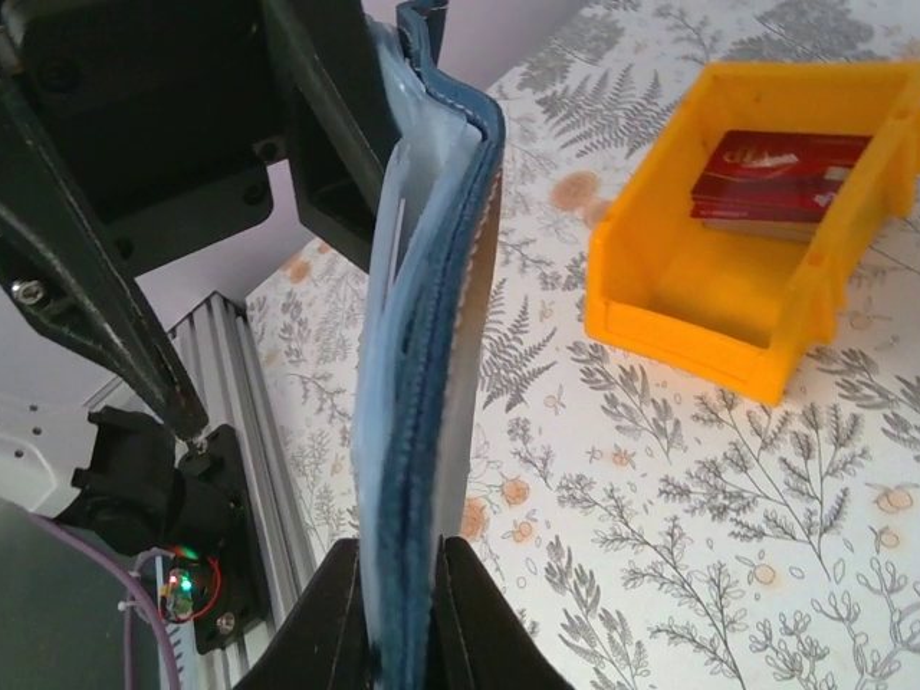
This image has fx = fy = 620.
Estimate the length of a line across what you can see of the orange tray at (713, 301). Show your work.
Actual span ≈ 18.2 cm
Edges: (665, 361), (846, 65)
Apparent span = √((846 − 665)² + (361 − 65)²) = 347 px
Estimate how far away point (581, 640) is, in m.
0.335
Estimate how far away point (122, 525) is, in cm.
42.2
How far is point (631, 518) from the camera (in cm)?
35.1
